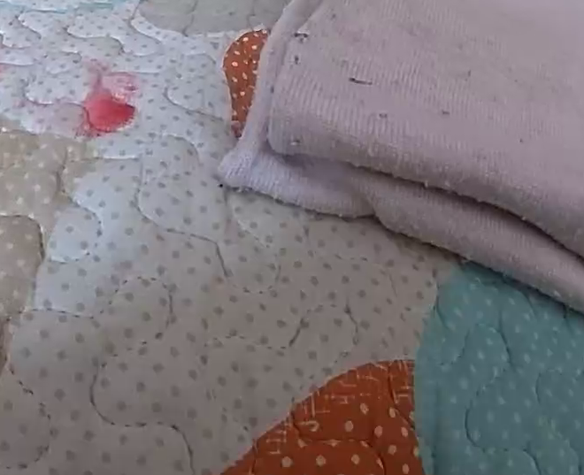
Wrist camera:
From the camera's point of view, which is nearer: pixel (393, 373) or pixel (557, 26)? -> pixel (393, 373)
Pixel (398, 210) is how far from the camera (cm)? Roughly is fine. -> 14 centimetres
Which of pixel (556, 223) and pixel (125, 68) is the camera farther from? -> pixel (125, 68)
